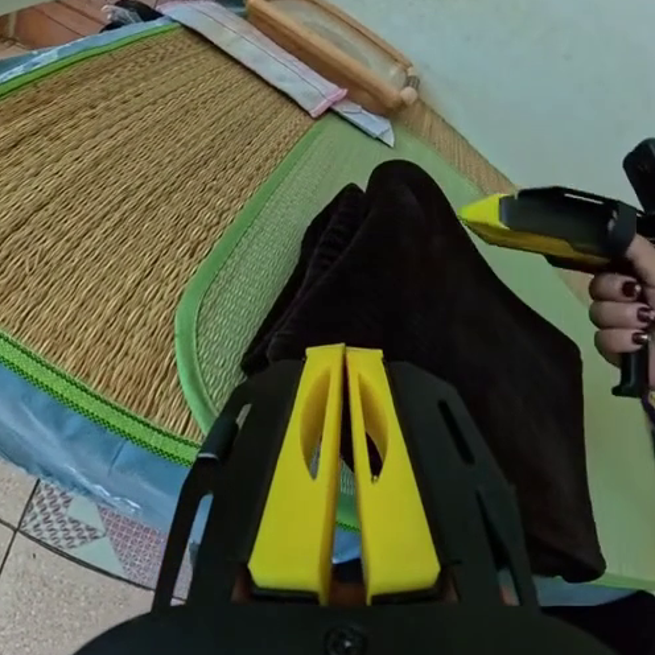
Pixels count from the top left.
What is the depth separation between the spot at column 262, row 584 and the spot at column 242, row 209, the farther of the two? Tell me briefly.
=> About 11.0 inches.
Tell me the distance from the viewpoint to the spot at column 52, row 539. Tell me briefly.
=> It's 22.3 inches away.
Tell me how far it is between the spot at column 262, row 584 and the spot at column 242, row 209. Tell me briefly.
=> Roughly 12.9 inches in a straight line.
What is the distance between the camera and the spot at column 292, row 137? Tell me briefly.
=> Roughly 18.1 inches from the viewpoint.
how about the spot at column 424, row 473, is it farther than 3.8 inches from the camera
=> No
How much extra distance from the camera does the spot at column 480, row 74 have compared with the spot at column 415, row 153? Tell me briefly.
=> Something like 5.4 inches.
